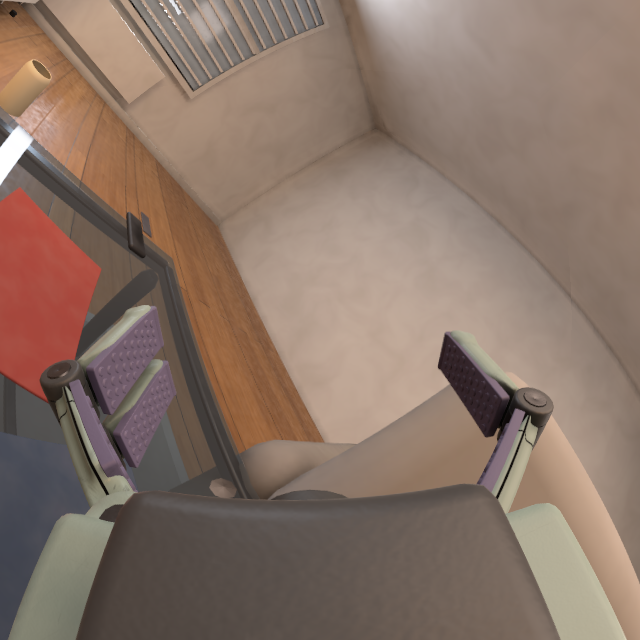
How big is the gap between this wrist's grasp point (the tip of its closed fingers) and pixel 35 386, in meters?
0.284

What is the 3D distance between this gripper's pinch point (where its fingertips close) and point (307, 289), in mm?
3224

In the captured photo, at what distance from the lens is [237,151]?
3.465 meters

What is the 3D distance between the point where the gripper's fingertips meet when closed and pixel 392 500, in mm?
112

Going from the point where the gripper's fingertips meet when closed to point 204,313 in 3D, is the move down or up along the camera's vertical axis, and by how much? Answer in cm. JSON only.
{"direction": "up", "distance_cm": 5.5}

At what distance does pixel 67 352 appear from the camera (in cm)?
28.3

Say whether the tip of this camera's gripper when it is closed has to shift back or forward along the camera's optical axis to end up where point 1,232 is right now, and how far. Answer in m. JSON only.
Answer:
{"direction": "forward", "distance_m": 0.106}

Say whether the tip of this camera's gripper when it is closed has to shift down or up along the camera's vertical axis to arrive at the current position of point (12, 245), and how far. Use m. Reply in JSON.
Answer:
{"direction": "up", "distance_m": 0.104}

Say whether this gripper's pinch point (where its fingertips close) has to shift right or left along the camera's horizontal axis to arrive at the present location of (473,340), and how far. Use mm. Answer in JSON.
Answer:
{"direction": "right", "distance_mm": 70}

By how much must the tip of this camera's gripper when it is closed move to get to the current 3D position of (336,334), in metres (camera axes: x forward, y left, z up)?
(2.914, -0.164, -0.125)

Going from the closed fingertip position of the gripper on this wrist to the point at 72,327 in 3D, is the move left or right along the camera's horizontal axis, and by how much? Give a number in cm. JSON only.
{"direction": "left", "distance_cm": 29.6}

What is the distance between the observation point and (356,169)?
3.815 m

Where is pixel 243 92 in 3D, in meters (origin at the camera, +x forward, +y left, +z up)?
(2.874, 0.852, 2.535)

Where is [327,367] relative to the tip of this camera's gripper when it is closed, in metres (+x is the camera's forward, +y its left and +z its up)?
(2.817, -0.076, -0.427)

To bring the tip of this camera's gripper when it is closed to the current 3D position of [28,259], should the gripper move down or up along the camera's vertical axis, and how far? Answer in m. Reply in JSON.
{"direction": "up", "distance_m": 0.088}

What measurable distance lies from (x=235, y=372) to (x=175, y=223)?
1.442 metres

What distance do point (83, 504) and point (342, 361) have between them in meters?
2.771

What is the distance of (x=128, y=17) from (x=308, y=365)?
3.877 m

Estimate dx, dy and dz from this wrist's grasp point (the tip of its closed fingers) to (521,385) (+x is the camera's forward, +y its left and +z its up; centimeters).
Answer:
(27.5, -30.8, -8.4)

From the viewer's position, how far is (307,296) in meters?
3.304
